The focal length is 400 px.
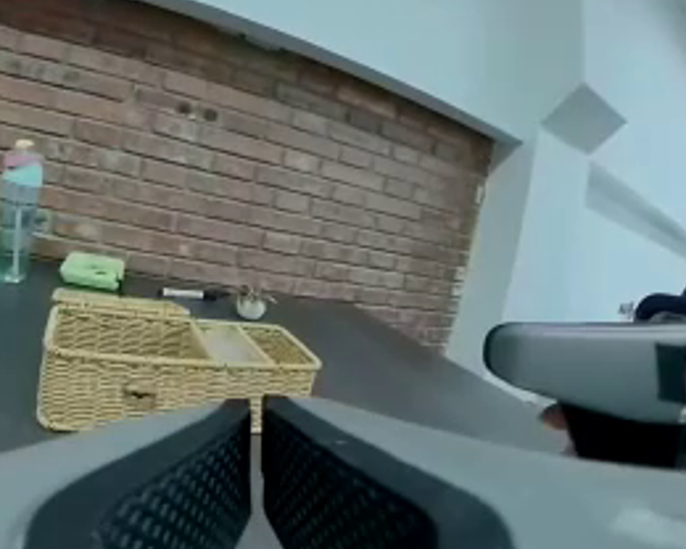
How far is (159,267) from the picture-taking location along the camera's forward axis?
37.73 inches

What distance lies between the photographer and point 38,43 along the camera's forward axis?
0.656 meters

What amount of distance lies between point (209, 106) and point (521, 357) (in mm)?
990

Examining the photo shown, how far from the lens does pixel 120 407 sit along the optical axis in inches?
14.17

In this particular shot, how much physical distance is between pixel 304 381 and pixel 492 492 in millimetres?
429

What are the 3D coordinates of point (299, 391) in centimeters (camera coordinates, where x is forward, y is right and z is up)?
(48.3, -5.0, -14.4)

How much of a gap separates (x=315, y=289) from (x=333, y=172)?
357 millimetres

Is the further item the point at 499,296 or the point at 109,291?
the point at 499,296

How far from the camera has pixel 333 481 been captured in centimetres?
8.5

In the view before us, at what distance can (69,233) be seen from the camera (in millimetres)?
817

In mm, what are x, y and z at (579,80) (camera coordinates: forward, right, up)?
(1201, 834, 623)

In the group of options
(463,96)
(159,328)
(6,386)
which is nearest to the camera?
(6,386)

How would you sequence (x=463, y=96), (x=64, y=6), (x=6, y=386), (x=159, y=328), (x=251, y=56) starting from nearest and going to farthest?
1. (x=6, y=386)
2. (x=159, y=328)
3. (x=64, y=6)
4. (x=251, y=56)
5. (x=463, y=96)

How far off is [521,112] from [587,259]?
871 millimetres

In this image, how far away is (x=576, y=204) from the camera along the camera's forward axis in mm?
1548

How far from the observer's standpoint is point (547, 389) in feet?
0.451

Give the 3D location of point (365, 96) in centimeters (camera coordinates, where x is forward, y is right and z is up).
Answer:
(115.3, 8.2, 54.4)

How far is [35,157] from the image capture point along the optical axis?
1.902ft

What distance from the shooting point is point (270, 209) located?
1.083m

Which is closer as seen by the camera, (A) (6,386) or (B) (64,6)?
(A) (6,386)

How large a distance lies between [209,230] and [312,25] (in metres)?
0.603

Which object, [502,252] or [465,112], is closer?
[465,112]

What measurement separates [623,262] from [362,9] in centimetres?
200.5
